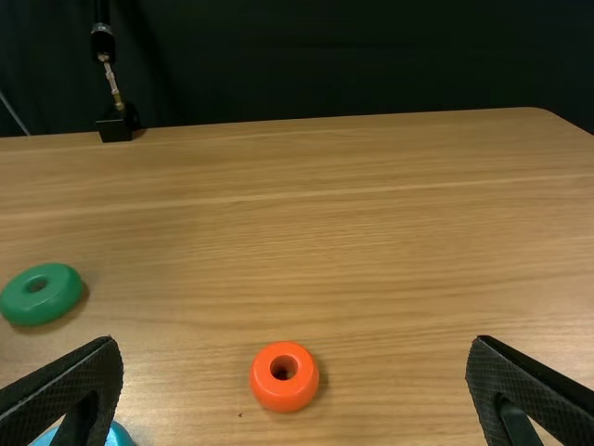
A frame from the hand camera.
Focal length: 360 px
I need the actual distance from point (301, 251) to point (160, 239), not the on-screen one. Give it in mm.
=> Approximately 143mm
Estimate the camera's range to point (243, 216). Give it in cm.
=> Approximately 38.7cm
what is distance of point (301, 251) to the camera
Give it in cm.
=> Approximately 33.9cm
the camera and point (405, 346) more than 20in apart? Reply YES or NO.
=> NO
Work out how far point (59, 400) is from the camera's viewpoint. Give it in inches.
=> Approximately 2.8in
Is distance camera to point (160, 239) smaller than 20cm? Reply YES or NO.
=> NO
